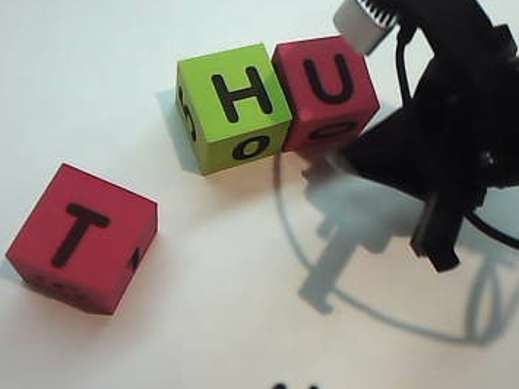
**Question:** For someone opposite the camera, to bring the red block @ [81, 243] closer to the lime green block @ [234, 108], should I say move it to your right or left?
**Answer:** Left.

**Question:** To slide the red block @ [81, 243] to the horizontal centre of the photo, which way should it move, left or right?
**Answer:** Right.

